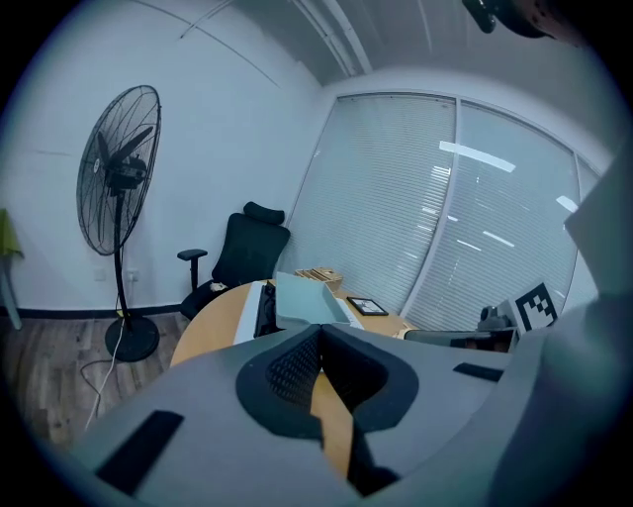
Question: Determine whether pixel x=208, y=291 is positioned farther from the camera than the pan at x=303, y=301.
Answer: yep

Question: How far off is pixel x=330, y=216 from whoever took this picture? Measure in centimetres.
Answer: The z-distance from the camera to pixel x=330, y=216 is 102.1 cm.

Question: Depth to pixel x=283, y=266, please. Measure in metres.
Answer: Relative to the camera, pixel x=283, y=266 sits at a depth of 1.220 m.

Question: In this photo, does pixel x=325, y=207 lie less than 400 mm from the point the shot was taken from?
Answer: nope

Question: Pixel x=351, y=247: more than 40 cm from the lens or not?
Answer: yep

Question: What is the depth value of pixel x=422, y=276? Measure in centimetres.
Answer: From where the picture was taken, pixel x=422, y=276 is about 71.1 cm away.

